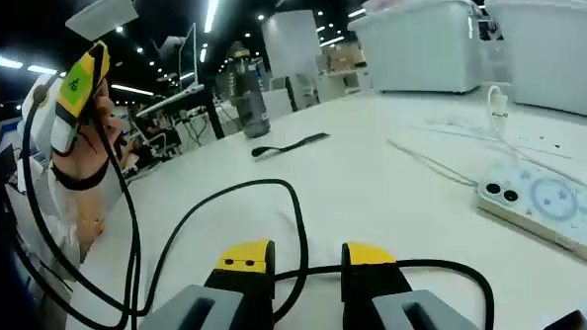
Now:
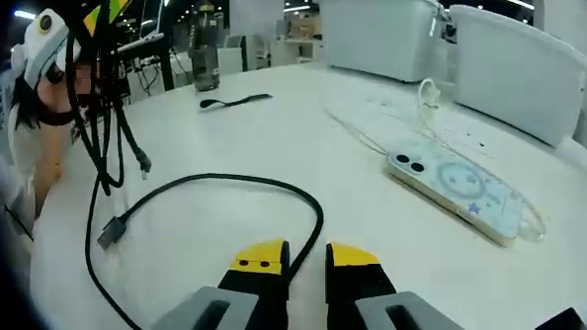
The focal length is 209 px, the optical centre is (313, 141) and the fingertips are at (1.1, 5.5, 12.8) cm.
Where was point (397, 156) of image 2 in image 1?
[487, 186]
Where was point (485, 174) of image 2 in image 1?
[573, 183]
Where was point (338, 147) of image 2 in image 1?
[416, 186]
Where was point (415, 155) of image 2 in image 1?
[504, 181]
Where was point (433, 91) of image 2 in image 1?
[500, 98]
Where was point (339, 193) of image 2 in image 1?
[429, 237]
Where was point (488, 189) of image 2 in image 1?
[579, 201]
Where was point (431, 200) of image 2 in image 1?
[529, 232]
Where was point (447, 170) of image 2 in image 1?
[538, 190]
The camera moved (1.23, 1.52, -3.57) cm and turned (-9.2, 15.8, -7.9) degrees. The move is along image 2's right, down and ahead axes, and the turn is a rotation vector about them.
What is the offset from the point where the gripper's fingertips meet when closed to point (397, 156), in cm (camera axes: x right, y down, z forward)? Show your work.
In image 1: (487, 186)
Lens distortion: too large to triangulate
Depth ≈ 19.7 cm
Right of the camera ≈ 8.4 cm
Down from the camera ≈ 1.5 cm
From the fingertips = (right, down, depth) - fingertips = (8.4, 1.5, 19.7) - (1.1, 5.5, 12.8) = (7.3, -4.0, 6.9) cm
Between the fingers? no
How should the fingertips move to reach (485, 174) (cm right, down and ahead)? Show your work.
In image 1: (573, 183)
Lens distortion: too large to triangulate
Depth ≈ 16.5 cm
Right of the camera ≈ 18.4 cm
Down from the camera ≈ 3.5 cm
From the fingertips = (right, down, depth) - fingertips = (18.4, 3.5, 16.5) - (1.1, 5.5, 12.8) = (17.3, -2.0, 3.7) cm
Between the fingers? no
